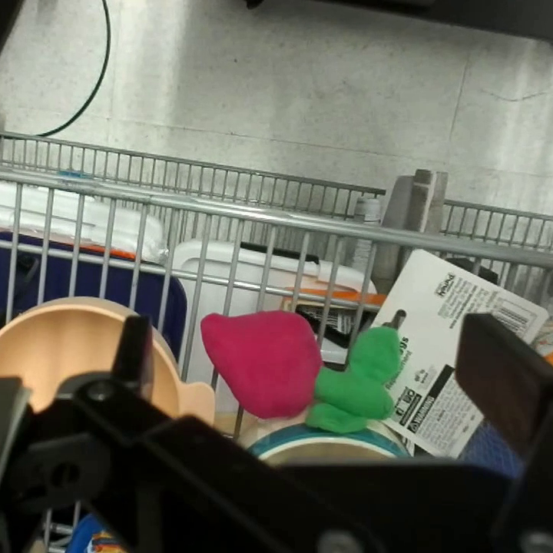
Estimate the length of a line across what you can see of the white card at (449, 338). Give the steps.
Real span ~ 10.0 cm
Endpoints: (397, 432), (483, 279)
Span in the image = sqrt((483 - 397)**2 + (432 - 279)**2) = 176 px
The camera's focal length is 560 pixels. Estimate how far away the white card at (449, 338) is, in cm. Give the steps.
Depth = focal length * real span / span in the image = 560 * 10.0 / 176 = 31.8 cm
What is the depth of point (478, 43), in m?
0.952
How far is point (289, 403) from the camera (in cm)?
31.6
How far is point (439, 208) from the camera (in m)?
0.841
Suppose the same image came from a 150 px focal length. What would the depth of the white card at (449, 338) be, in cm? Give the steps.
Depth = focal length * real span / span in the image = 150 * 10.0 / 176 = 8.5 cm
